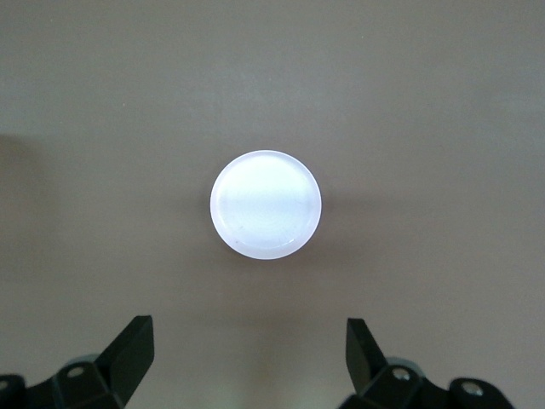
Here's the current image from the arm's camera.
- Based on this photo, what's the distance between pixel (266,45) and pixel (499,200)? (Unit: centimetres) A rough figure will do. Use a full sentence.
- The distance separating pixel (266,45) and pixel (499,200) is roughly 47 centimetres.
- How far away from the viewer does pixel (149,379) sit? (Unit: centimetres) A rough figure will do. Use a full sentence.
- The distance between the lens and pixel (149,379) is 62 centimetres.
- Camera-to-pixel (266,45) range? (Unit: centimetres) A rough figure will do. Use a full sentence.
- The distance from the camera to pixel (266,45) is 52 centimetres.
